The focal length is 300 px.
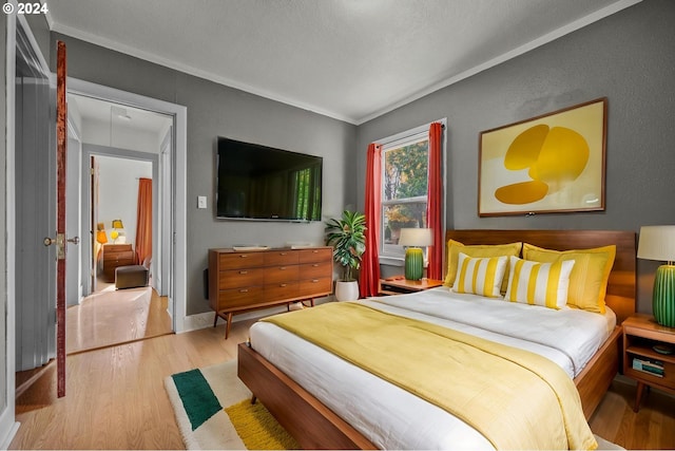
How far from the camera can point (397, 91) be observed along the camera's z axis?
3.61 meters

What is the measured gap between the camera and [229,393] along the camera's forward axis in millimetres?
1939

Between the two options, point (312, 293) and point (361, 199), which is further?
point (361, 199)

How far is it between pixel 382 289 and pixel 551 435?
2.37 meters

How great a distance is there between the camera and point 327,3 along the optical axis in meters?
2.21

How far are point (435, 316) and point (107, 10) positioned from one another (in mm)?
3278

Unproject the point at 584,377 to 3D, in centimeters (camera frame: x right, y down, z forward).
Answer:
(119, 73, 145)

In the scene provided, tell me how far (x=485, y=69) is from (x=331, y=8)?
1.68 meters

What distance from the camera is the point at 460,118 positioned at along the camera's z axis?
10.5 feet

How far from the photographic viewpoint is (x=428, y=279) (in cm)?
330

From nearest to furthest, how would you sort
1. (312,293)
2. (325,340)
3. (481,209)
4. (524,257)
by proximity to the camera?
(325,340), (524,257), (481,209), (312,293)

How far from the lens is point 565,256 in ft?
7.23

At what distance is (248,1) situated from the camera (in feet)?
7.20

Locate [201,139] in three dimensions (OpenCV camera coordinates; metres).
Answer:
(-1.46, -0.92, 3.23)

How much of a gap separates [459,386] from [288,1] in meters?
2.60

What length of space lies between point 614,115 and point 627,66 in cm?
35

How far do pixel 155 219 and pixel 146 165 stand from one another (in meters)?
2.71

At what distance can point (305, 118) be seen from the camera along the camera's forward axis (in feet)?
13.3

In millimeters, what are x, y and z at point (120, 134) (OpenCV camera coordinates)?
(-3389, -1418, 4703)

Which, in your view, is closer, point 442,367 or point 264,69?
point 442,367

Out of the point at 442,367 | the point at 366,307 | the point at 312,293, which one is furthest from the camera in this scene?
the point at 312,293

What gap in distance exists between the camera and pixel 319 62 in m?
3.00

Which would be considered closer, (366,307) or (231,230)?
(366,307)
